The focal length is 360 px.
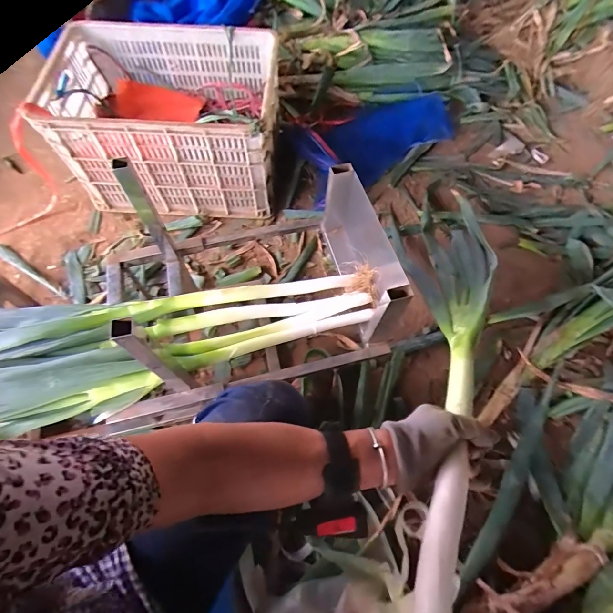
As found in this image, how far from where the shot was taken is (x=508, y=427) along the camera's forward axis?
2.474ft

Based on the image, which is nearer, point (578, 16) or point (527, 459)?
point (527, 459)

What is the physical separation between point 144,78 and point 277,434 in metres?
1.11

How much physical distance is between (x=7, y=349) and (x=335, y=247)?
0.64 meters

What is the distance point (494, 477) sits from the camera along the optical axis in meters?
0.71

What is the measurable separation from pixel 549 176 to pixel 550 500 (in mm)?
888

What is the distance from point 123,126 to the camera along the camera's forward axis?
2.490 ft

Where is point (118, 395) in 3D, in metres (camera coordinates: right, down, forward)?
(-0.311, 0.148, 0.603)

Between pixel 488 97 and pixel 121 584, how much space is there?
148.3cm

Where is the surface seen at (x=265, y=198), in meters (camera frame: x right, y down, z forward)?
(-0.109, -0.287, 0.964)

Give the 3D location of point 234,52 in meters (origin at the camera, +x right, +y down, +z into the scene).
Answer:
(-0.169, -0.597, 0.854)

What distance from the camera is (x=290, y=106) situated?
46.62 inches

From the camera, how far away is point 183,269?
2.482 ft

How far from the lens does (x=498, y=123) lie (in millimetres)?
1163

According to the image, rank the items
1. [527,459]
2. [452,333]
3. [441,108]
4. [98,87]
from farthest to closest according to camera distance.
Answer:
[441,108] > [98,87] > [527,459] > [452,333]

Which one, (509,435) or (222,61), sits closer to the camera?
(509,435)

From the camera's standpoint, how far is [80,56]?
0.94 meters

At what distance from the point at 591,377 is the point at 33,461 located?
3.245 ft

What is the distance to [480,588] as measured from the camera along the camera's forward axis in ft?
2.03

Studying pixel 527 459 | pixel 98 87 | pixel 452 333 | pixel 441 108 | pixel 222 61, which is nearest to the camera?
pixel 452 333

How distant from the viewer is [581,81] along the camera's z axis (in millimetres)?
1204

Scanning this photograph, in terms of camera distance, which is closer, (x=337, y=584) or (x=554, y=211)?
(x=337, y=584)

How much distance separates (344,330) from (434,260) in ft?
0.82
